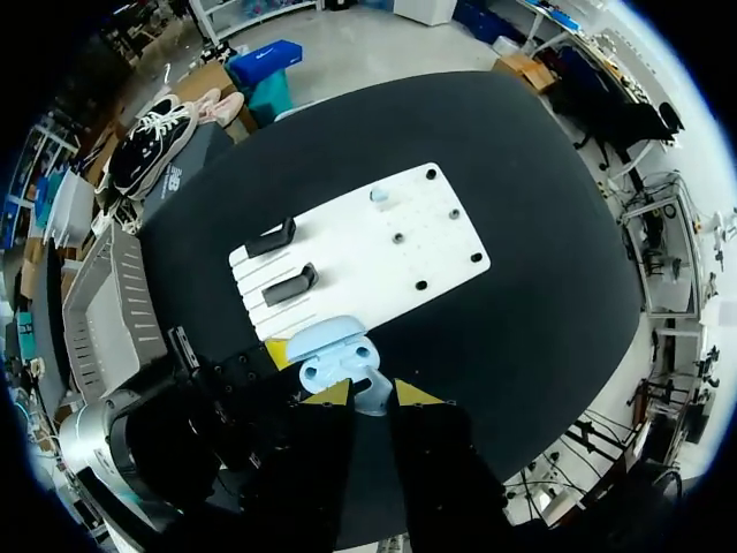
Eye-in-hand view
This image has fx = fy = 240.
**Question:** What's the camera's distance to the small pale-blue earbud near 371,400?
**Answer:** 4.1 inches

**Question:** Let me check the distance from the surface at 265,336 to the surface at 451,363.
**Answer:** 9.1 inches

**Question:** is the surface at 347,191 further away than 15 inches from cam
Write 1 for yes and 0 for no.
**Answer:** 0

